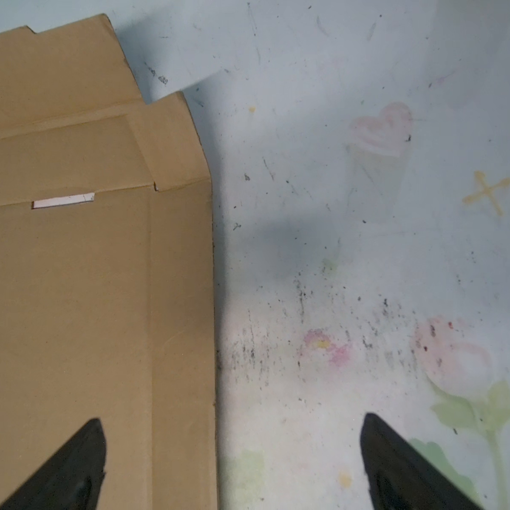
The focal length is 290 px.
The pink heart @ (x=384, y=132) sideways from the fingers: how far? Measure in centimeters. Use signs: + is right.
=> +10.0
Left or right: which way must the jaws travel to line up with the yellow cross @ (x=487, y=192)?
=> right
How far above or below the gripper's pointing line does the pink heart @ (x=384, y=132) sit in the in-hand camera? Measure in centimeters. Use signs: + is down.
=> -7.7
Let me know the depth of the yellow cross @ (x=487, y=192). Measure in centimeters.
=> 16.4
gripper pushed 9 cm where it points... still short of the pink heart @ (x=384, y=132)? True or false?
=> True.
